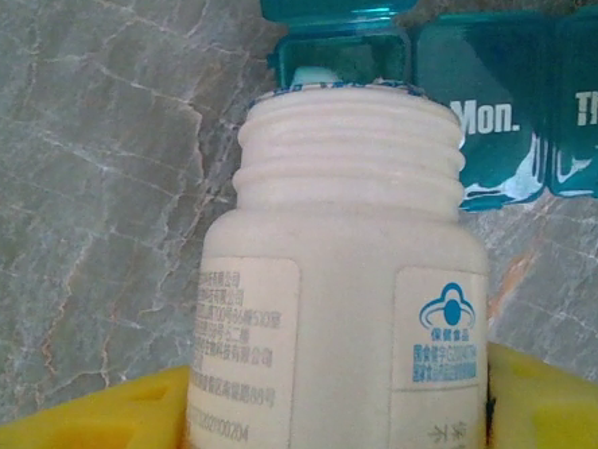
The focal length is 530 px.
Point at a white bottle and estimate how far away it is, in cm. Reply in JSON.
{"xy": [340, 374], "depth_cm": 6.0}
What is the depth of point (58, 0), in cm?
11.7
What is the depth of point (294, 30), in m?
0.11
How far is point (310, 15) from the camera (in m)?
0.10
